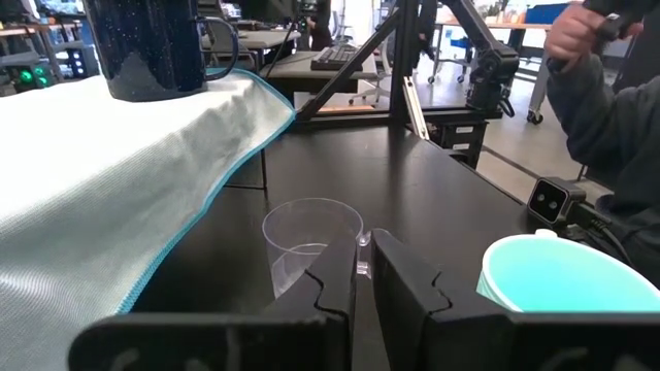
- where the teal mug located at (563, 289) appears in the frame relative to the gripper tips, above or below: below
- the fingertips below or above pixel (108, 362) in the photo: above
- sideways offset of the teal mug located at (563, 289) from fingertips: 14 centimetres to the right
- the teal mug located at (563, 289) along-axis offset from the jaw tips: 8 centimetres
